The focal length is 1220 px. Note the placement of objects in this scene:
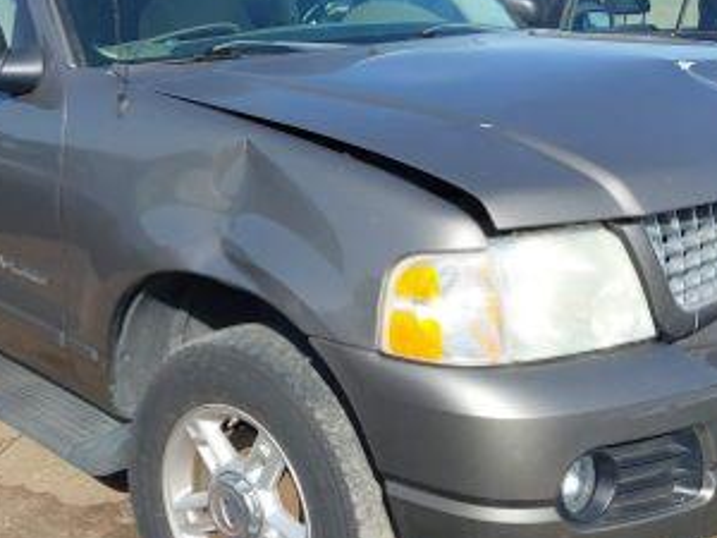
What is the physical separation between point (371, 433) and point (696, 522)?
708 millimetres

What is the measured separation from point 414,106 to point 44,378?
61.8 inches

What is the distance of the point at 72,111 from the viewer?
315 cm

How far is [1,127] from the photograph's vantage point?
338cm

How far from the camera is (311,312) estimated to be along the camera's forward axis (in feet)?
8.31

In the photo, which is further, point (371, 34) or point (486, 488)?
point (371, 34)

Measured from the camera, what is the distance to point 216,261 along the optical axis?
8.96ft

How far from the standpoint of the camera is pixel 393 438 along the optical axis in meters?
2.46

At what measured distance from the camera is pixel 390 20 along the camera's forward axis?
3779 mm

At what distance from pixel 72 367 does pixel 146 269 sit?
0.59 meters

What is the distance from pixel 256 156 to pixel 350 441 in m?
0.66

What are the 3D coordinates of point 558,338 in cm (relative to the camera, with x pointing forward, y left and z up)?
(246, -40, -14)

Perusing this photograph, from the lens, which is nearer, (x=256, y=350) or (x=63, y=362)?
(x=256, y=350)

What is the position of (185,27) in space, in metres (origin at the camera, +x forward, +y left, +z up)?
(3.41, 0.49, 0.68)

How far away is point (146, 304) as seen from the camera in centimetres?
313

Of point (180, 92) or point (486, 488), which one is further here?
point (180, 92)

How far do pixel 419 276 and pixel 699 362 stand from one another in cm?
63

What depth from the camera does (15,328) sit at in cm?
358

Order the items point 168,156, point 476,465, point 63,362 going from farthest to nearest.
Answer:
1. point 63,362
2. point 168,156
3. point 476,465

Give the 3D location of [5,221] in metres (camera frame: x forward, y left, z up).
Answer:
(3.44, 1.01, 0.14)

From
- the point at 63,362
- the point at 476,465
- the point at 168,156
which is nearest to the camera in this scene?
the point at 476,465

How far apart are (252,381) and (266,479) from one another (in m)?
0.28

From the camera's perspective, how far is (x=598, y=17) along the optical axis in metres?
6.44
